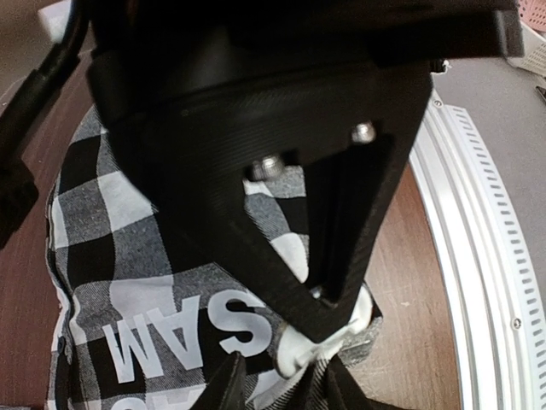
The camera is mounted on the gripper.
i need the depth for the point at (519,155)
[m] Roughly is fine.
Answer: ~0.30 m
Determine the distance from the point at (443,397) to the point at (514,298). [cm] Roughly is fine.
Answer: ~12 cm
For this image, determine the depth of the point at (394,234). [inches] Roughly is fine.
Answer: ~9 in
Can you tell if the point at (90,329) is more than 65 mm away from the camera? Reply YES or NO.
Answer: YES
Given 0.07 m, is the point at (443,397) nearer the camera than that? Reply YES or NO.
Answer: NO
